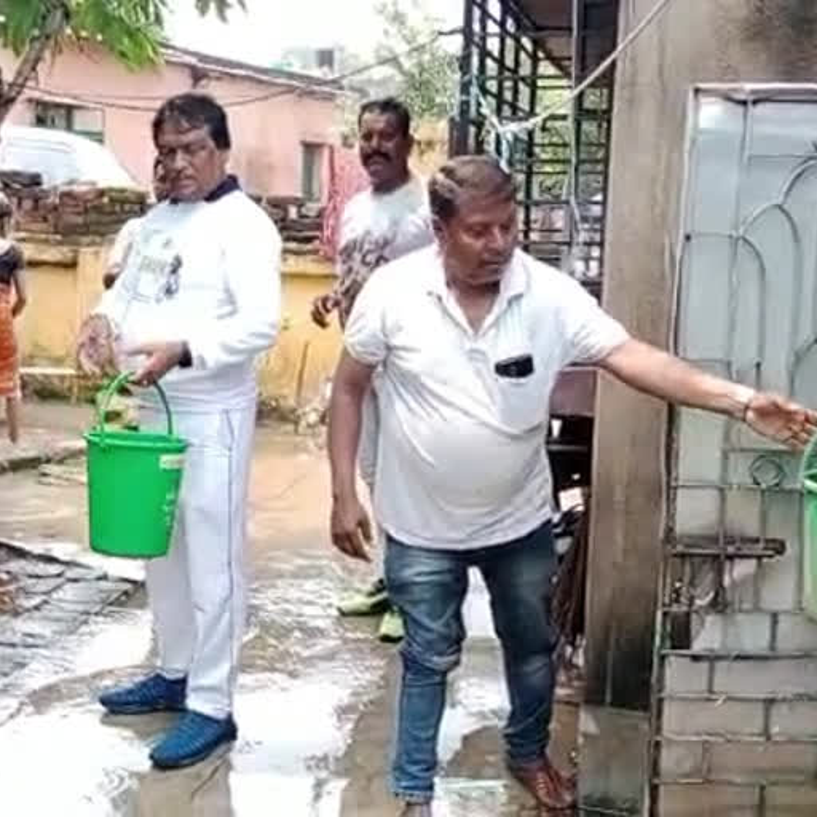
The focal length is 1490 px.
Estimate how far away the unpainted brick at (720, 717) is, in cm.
349.4
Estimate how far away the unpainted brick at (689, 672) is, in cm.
348.2
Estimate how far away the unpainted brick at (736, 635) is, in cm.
345.1
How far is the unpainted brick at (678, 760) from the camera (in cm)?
351.4
